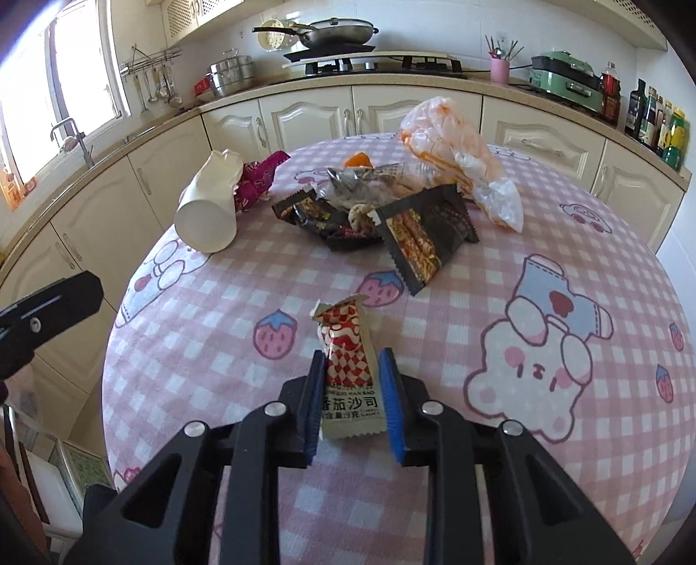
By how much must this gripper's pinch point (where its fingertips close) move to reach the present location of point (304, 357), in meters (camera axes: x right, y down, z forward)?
(-0.025, -0.002, 0.004)

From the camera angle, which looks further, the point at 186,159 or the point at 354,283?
the point at 186,159

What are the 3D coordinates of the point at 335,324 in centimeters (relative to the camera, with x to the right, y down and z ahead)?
(-0.7, 1.5, 12.5)

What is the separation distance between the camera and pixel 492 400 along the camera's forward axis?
107mm

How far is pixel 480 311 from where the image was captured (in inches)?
5.57

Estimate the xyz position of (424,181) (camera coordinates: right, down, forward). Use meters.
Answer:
(0.057, -0.085, 0.189)

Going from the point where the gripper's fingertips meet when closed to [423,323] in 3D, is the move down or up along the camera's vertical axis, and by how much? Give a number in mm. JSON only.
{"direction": "up", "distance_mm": 19}

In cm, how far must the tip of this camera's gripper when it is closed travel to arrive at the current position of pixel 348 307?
2.8

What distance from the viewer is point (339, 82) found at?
663mm

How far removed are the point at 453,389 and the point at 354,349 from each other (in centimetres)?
5.1

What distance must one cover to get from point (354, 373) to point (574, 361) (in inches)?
4.96

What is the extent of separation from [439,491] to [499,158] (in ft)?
1.227

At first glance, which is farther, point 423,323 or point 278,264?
point 278,264

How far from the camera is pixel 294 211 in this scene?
0.190 meters

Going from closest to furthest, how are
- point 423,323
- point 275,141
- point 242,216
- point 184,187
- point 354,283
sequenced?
point 423,323 < point 354,283 < point 242,216 < point 275,141 < point 184,187

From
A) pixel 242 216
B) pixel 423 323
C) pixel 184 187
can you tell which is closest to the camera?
pixel 423 323

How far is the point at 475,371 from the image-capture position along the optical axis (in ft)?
0.387

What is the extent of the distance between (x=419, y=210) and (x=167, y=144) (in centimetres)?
124.9

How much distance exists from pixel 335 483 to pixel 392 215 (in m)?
0.144

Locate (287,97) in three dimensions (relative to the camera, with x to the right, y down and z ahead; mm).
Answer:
(-227, -699, 762)

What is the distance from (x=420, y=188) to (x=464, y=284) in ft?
0.281

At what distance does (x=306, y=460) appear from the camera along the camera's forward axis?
63mm

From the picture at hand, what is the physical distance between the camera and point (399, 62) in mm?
766

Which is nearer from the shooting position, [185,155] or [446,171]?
[446,171]

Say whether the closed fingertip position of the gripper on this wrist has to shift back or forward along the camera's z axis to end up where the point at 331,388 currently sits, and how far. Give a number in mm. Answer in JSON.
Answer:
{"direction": "back", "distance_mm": 22}

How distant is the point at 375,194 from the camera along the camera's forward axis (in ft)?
0.619

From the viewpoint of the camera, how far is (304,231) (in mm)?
207
